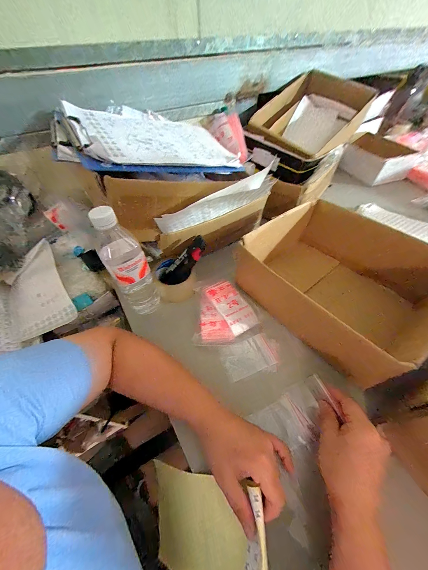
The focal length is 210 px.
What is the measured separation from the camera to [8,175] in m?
0.445

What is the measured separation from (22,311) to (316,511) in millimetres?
612

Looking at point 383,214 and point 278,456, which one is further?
point 383,214

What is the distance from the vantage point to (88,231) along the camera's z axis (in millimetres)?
531

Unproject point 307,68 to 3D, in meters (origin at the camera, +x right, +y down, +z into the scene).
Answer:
(0.283, -0.658, 0.633)

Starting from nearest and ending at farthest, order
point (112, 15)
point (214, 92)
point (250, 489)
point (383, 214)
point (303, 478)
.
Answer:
1. point (250, 489)
2. point (303, 478)
3. point (112, 15)
4. point (214, 92)
5. point (383, 214)

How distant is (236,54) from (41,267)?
0.693m

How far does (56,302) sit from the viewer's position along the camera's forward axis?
0.454 metres

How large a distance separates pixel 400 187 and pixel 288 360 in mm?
798

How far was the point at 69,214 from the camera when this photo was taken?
0.506 meters

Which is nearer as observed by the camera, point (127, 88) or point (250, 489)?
point (250, 489)

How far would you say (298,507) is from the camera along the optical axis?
0.264 m

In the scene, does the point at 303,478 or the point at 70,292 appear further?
the point at 70,292

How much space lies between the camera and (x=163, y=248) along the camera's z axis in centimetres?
43.9

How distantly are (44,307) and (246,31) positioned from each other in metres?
0.786

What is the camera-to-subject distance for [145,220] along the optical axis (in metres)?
0.378

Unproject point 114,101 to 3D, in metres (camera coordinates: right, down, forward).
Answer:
(-0.220, -0.407, 0.461)

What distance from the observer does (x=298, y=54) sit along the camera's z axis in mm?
589

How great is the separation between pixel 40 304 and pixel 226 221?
0.449 m

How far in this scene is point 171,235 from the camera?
41.8 centimetres

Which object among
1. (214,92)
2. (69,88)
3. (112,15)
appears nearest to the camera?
(112,15)

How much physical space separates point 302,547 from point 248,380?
186mm

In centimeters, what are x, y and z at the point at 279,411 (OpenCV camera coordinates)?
(10.2, 19.7, 32.5)
